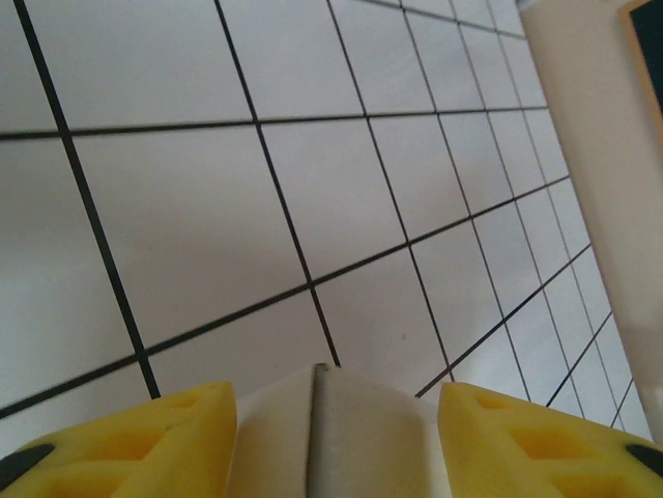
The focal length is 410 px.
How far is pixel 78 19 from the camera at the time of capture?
0.186 metres

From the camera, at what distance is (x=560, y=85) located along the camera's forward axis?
58.4 centimetres

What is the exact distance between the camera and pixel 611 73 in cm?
54.3

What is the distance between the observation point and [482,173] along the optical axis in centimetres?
40.5

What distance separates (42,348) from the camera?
15.4 centimetres

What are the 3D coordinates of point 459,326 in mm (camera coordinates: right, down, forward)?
(105, 60, 331)

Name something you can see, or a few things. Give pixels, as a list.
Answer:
- paper box (333, 425)

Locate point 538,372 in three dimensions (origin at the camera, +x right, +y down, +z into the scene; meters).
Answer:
(0.205, 0.119, 0.400)

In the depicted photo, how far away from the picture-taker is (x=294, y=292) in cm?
23.4

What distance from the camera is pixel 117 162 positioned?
18.5cm

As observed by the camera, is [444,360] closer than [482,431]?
No

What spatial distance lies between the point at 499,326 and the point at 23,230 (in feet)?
1.166

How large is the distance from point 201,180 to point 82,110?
5.9cm

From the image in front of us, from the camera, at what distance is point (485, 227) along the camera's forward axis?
38.7 centimetres

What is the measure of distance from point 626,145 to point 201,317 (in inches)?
24.00

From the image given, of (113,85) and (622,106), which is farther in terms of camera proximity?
(622,106)

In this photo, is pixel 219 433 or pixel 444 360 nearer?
pixel 219 433

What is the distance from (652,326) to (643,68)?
34.9 centimetres
